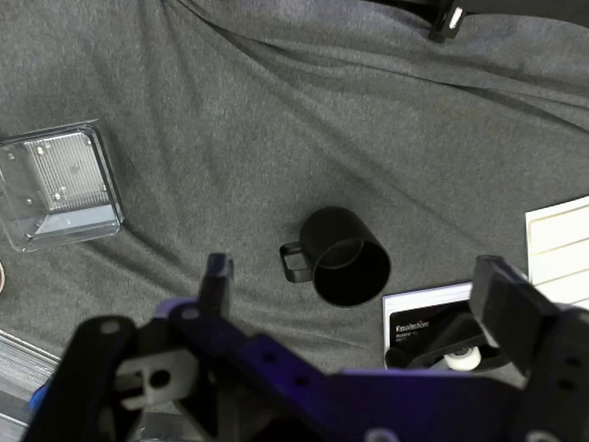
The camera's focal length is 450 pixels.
In camera coordinates, the black mug seen at (x=340, y=239) has a depth of 46.2cm.
The gray cloth seen at (x=224, y=154) and the black mug seen at (x=340, y=239) are 15.9cm apart.
In camera coordinates, the spot at (x=367, y=51) has a depth of 47.1cm.
Straight-line distance, the spot at (x=456, y=322) to the spot at (x=135, y=150): 45.0cm.
The gray cloth seen at (x=224, y=154) sits 49.7cm from the camera.
The spot at (x=47, y=65) lies at roughly 43.4cm from the camera.
The distance of the spot at (x=47, y=65) from the spot at (x=470, y=120) is about 45.4cm.
Taking depth into account, the spot at (x=512, y=93) and the spot at (x=546, y=62) are 4.3cm apart.
